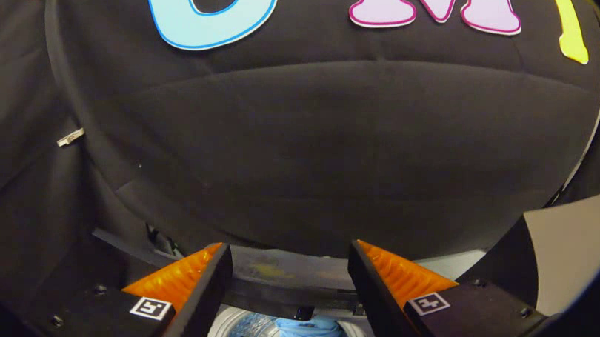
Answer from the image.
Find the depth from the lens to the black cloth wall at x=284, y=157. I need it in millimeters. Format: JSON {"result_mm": 536}
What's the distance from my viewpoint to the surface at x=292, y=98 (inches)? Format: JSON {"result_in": 17.7}
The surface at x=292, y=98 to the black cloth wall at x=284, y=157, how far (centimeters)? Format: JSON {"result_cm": 15.4}
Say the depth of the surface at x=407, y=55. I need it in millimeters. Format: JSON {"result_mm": 357}
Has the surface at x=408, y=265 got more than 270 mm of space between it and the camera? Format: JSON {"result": false}
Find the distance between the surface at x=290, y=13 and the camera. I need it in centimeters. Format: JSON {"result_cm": 34.5}
